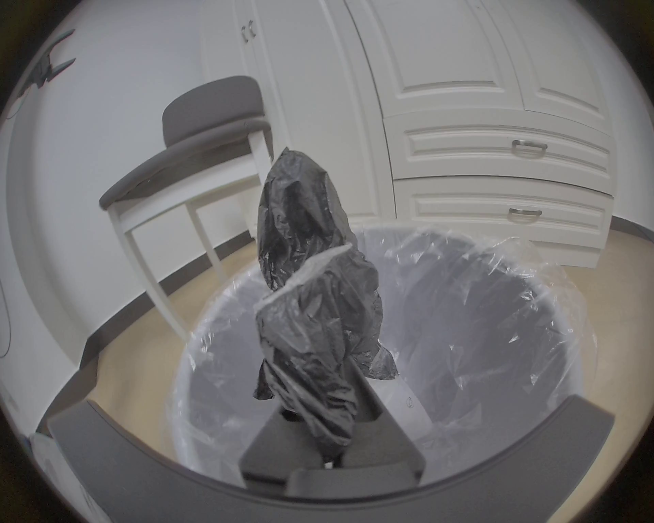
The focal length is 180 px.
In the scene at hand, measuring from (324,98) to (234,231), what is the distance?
3.106 feet

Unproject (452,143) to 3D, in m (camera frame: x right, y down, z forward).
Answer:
(0.328, -0.309, 0.348)

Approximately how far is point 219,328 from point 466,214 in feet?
1.993

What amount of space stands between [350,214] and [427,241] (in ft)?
1.604

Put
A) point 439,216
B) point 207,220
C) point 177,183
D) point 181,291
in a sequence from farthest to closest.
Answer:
point 207,220 → point 181,291 → point 439,216 → point 177,183

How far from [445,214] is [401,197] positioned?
14.4cm

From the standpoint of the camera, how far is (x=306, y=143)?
550 mm

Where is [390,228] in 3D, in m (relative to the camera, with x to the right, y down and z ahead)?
(0.067, -0.035, 0.176)

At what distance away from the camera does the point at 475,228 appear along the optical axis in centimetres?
42.7

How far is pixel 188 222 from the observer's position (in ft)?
2.734

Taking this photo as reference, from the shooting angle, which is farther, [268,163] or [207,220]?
[207,220]

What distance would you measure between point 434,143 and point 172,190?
1.987 ft

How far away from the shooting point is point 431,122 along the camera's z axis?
346mm

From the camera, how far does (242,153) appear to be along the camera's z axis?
25.2 cm

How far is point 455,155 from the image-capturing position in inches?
14.17

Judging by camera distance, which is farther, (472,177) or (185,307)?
(185,307)

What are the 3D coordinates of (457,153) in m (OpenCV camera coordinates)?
(0.345, -0.286, 0.355)

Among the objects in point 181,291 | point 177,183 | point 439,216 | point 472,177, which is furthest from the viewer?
point 181,291

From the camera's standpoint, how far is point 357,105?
0.408 m

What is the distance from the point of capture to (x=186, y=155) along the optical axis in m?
0.206

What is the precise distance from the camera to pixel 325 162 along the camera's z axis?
0.560 metres

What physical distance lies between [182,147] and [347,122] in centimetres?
45.6

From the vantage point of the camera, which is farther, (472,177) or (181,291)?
(181,291)
